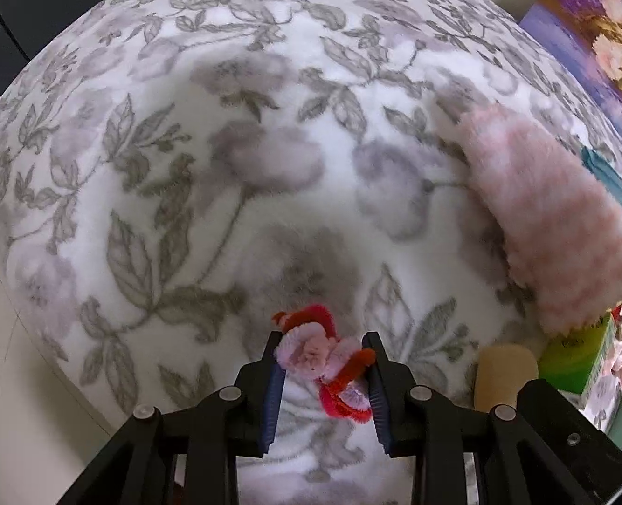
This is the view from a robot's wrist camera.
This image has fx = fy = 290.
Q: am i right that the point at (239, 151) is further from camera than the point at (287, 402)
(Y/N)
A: Y.
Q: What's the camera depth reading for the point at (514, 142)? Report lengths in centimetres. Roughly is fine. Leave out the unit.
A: 12
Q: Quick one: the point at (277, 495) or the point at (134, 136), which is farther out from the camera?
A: point at (134, 136)
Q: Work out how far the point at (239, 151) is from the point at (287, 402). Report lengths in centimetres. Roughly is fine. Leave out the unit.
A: 14
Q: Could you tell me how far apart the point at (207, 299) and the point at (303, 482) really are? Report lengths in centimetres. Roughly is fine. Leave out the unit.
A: 11
